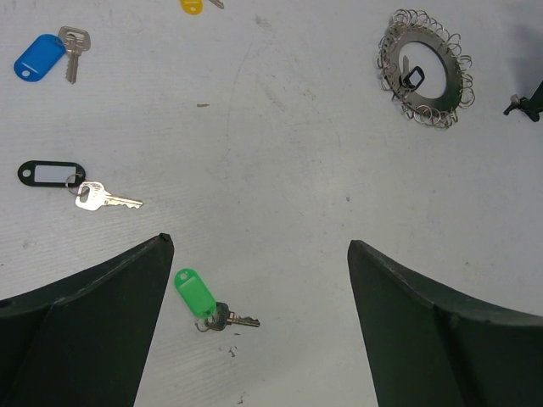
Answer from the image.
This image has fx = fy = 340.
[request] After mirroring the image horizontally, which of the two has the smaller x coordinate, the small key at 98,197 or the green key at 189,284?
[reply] the green key
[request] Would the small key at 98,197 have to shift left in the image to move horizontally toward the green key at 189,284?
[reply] no
